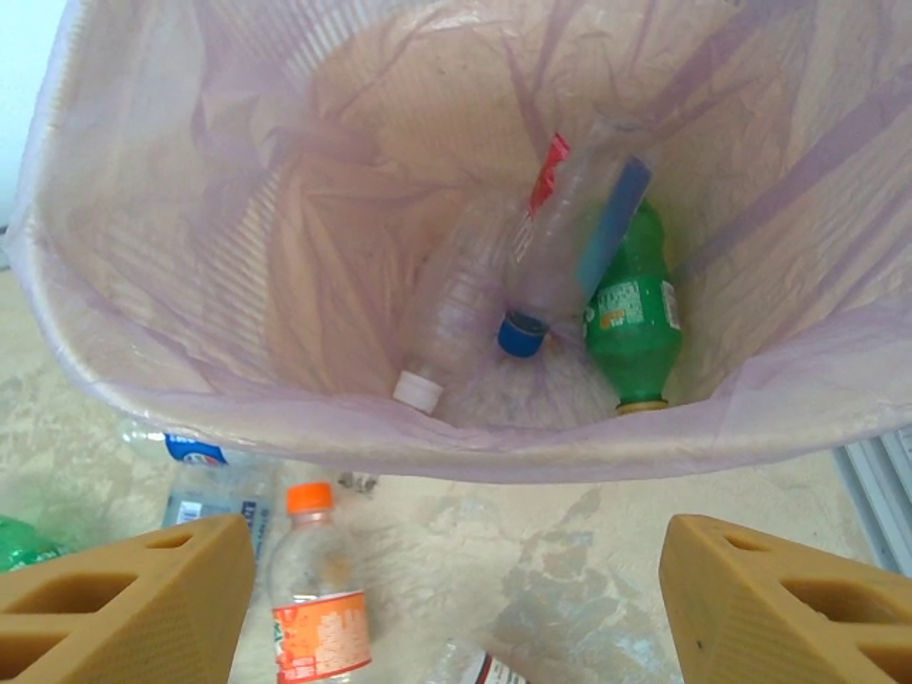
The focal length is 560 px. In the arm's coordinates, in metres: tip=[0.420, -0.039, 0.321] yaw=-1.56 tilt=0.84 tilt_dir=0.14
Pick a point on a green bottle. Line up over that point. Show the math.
Green bottle: at (631, 307)
Where the gripper would land: (528, 551)
Error right in the picture ≈ 0.075 m
Error up in the picture ≈ 0.144 m
Picture right, in the arm's axes = (cos(yaw), sin(yaw)) = (cos(-1.56), sin(-1.56)) = (0.011, -1.000)
Picture up, in the arm's axes = (-sin(yaw), cos(yaw)) = (1.000, 0.011)
Move = error right * picture right + error up * picture up = 0.075 * (0.011, -1.000) + 0.144 * (1.000, 0.011) = (0.145, -0.073) m
Target = tip + move = (0.420, -0.039) + (0.145, -0.073) = (0.565, -0.112) m
Distance to move = sqrt(0.145^2 + (-0.073)^2) = 0.162 m
Lined up already (within 0.02 m)? 0.162 >= 0.02, so no
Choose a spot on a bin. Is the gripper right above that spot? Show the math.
Bin: at (428, 435)
Where the gripper would land: (528, 551)
Error right in the picture ≈ -0.007 m
Error up in the picture ≈ 0.019 m
Picture right, in the arm's axes = (cos(yaw), sin(yaw)) = (cos(-1.56), sin(-1.56)) = (0.011, -1.000)
Picture up, in the arm's axes = (-sin(yaw), cos(yaw)) = (1.000, 0.011)
Move = error right * picture right + error up * picture up = -0.007 * (0.011, -1.000) + 0.019 * (1.000, 0.011) = (0.019, 0.007) m
Target = tip + move = (0.420, -0.039) + (0.019, 0.007) = (0.439, -0.032) m
Distance to move = sqrt(0.019^2 + 0.007^2) = 0.02025 m
Lined up (within 0.02 m)? 0.02025 >= 0.02, so no
